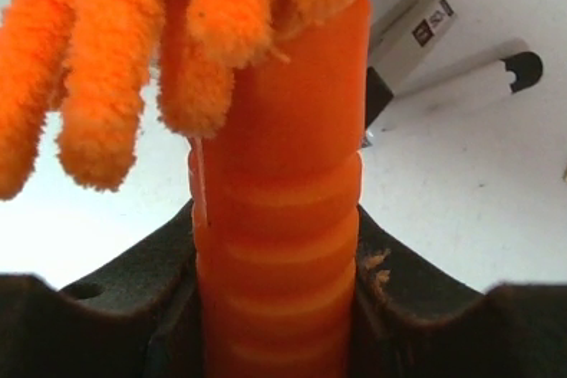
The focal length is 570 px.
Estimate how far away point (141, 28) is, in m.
0.062
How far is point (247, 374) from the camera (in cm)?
8.8
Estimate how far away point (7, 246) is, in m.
0.341
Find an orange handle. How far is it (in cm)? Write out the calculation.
Pixel: (276, 183)
Endpoints: (195, 225), (356, 233)
Span in the image = √((356 − 195)² + (233 − 225)²) = 161 px
Physical span ≈ 2.4 cm
Distance = focal length × physical span / span in the image = 570 × 2.4 / 161 = 8.5 cm
